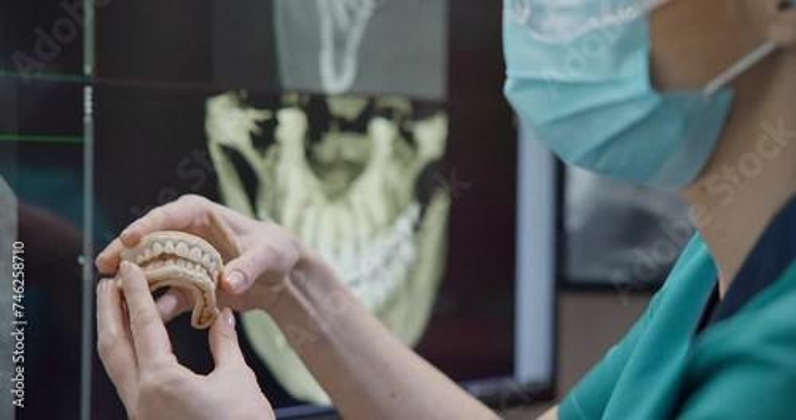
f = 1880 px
[INFO] distance from the surface at [771, 124] to the model teeth at [180, 269]: 1.3 feet.
[INFO] nearest to cam (the model teeth at [180, 269]|the surface at [247, 56]): The model teeth at [180, 269].
[INFO] depth to the surface at [27, 272]: 4.5 feet.
[INFO] the surface at [742, 272] range from camera: 3.8 feet.
[INFO] Euclidean the surface at [27, 272]–the surface at [247, 56]: 0.9 feet.
[INFO] lens-to-surface at [771, 124] distance: 3.8 feet.
